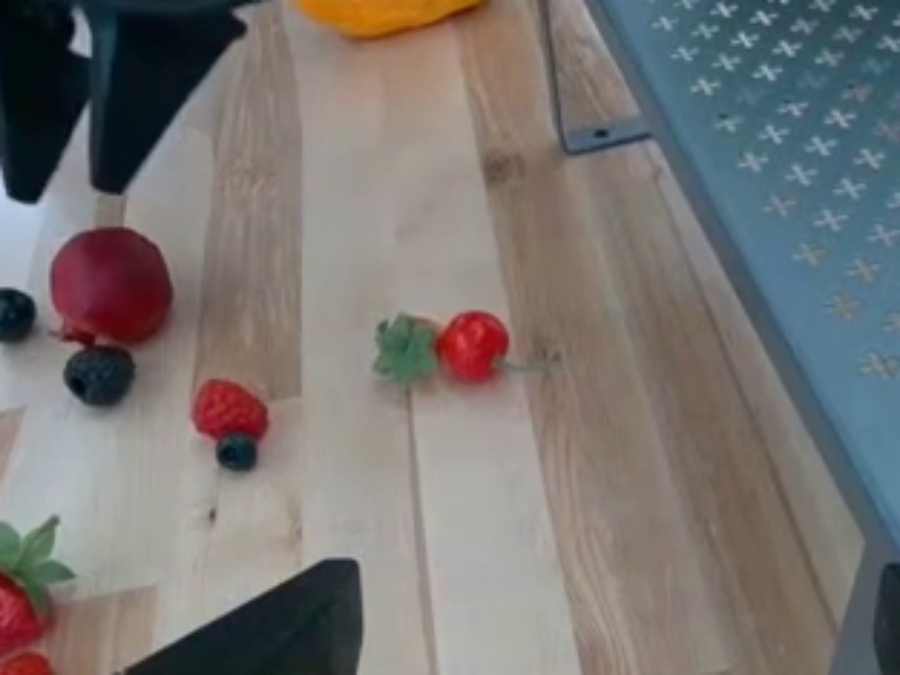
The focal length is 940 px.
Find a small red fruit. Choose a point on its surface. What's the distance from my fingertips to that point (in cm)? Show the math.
Where the fingertips would meet: at (629, 600), depth: about 10.9 cm
Small red fruit: at (228, 409), depth: about 34.7 cm
Forward = object depth - fingertip depth = 34.7 - 10.9 = 23.8 cm
Right of the fingertips: about -12.5 cm
Down from the fingertips: about -3.0 cm
Straight-line distance = sqrt(forward^2 + right^2 + down^2) = sqrt(23.8^2 + (-12.5)^2 + (-3.0)^2) = 27.0 cm
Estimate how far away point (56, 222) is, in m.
0.46
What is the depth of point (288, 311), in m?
0.40
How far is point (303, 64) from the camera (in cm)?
51.7
